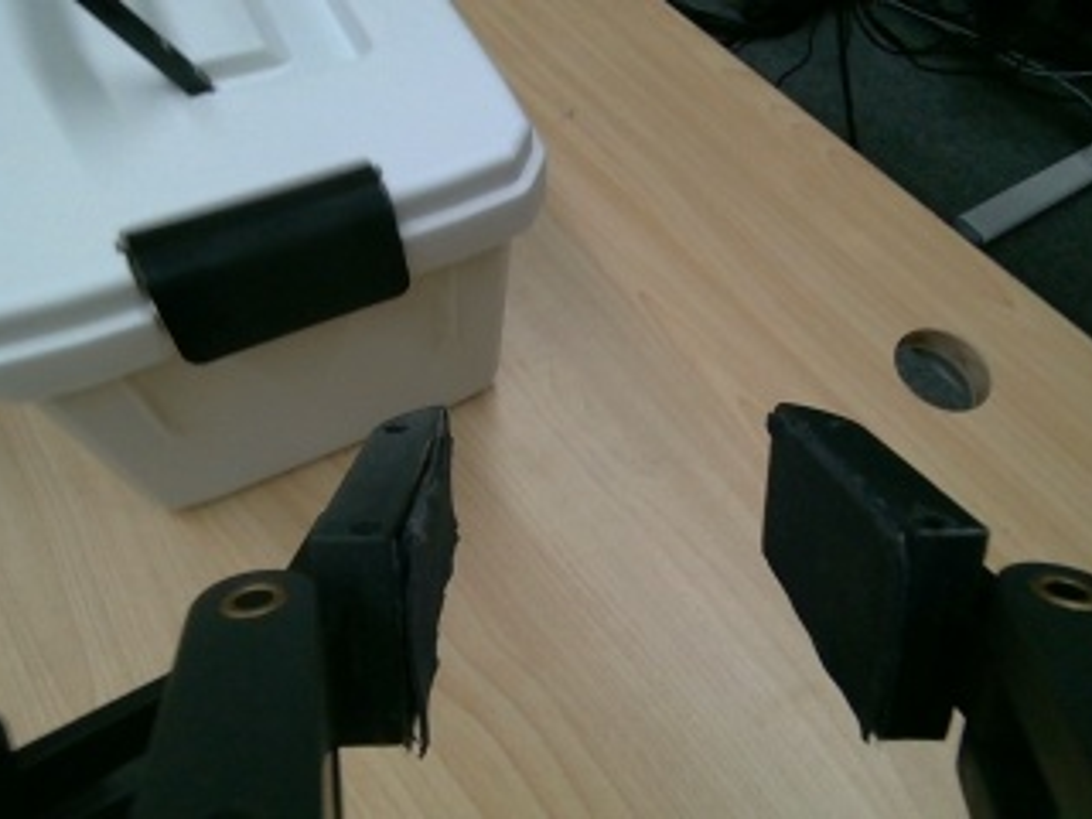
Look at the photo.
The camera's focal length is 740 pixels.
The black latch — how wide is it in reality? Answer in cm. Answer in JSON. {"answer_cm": 3.6}
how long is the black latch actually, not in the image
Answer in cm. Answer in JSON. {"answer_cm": 6.5}
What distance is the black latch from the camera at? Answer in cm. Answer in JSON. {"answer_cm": 19.4}
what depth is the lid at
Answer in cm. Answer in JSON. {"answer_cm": 20.3}
